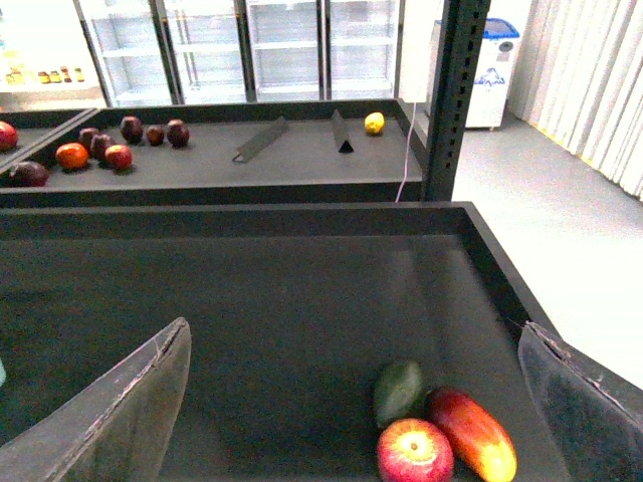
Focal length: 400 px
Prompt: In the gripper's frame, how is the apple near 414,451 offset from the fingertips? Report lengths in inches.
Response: 3.4 in right, 12.7 in down and 6.9 in forward.

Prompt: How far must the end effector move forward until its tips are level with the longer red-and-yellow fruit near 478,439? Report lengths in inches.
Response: Roughly 7.8 in.

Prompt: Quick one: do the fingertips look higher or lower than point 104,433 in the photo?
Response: Higher.

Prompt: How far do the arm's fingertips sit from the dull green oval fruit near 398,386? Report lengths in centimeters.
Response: Roughly 43.4 cm.

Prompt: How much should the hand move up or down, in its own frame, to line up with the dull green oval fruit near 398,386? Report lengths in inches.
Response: 13.0 in down.

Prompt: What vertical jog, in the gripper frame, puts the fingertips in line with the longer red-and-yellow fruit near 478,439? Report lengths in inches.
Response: 13.2 in down.

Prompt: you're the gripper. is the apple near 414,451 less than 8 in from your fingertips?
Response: No.

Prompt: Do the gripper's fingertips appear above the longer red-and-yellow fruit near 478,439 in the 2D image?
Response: Yes.

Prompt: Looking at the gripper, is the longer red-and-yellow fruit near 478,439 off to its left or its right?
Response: Right.

